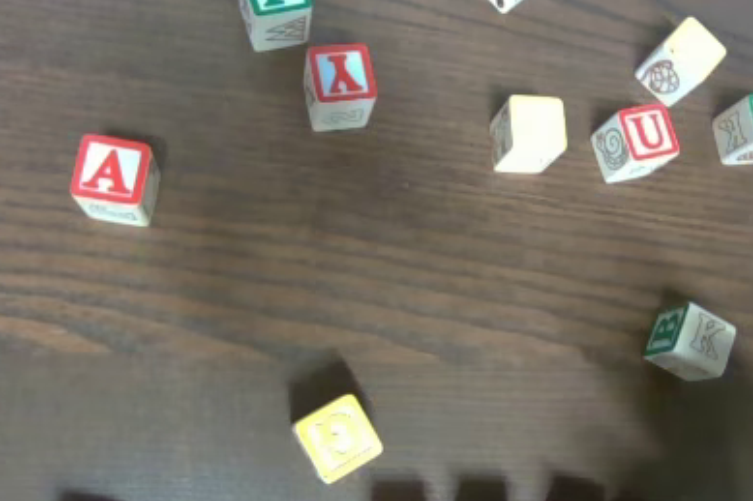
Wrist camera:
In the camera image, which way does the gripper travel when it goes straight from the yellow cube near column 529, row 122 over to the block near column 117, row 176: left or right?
left
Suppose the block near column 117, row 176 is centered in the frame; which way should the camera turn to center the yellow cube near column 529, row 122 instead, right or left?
right
